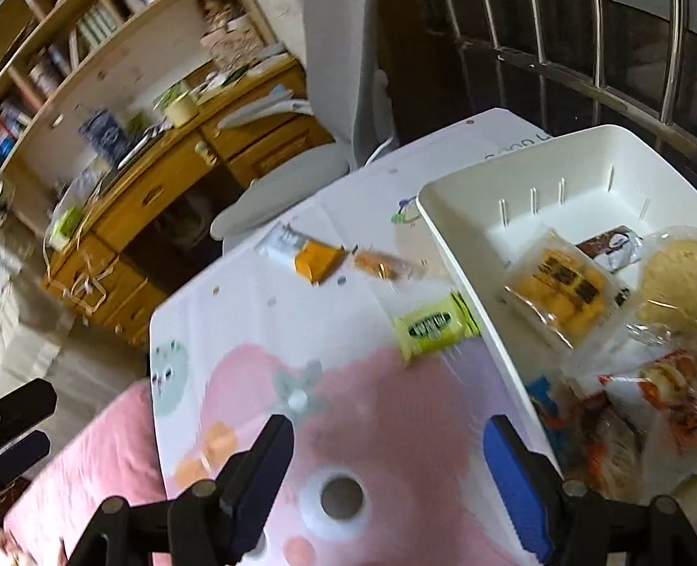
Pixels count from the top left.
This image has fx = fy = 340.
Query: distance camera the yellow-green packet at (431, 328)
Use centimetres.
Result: 28.5 cm or so.
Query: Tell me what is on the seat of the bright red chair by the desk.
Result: The chair is grey, not red, and its seat looks empty.
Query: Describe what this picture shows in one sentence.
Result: A two-fingered gripper is over a table with a colourful cartoon-patterned cover, where a few wrapped snacks lie beside a white bin of packaged food, with a grey chair and a wooden desk behind.
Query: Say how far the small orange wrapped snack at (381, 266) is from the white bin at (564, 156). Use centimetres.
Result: Around 22.3 cm.
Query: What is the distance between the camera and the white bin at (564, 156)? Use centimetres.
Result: I'd say 27.6 cm.
